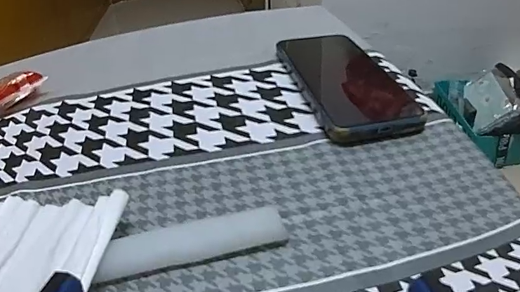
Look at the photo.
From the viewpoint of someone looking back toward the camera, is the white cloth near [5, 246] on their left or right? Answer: right
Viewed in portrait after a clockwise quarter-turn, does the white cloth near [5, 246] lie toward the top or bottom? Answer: top
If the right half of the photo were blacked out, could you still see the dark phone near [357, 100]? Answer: no
